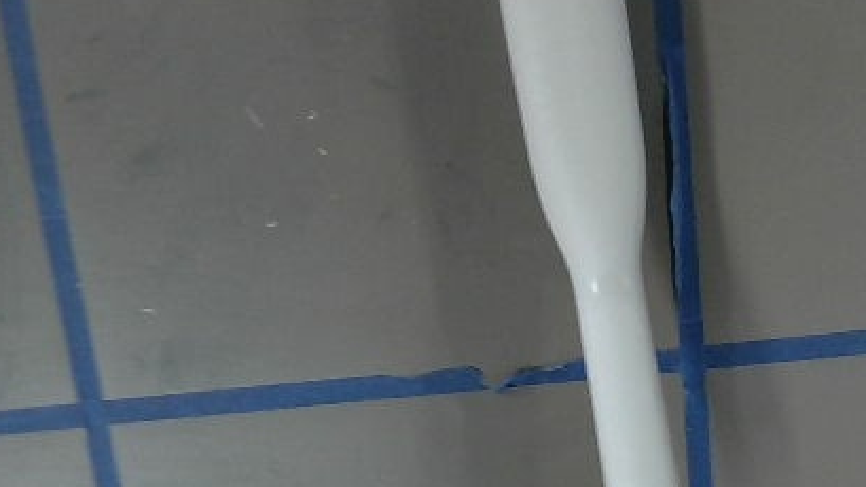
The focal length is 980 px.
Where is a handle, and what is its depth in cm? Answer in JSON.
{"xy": [632, 441], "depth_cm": 31.8}
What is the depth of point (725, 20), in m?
0.359
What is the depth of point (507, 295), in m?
0.380
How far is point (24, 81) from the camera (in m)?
0.358
